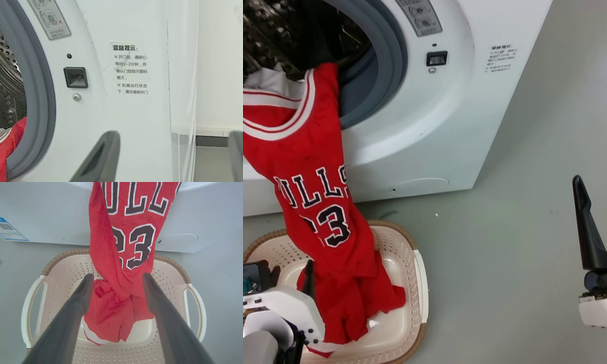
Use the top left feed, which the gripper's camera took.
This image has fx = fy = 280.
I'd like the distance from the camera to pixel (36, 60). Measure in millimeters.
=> It's roughly 301mm from the lens.
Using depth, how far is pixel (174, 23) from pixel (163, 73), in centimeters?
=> Estimated: 4.9cm.
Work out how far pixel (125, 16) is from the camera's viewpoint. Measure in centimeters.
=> It's about 23.5cm away.
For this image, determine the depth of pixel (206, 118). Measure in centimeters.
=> Depth: 89.0cm.
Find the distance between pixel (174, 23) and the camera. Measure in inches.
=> Depth: 10.1in.
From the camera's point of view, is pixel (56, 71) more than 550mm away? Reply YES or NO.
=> NO.
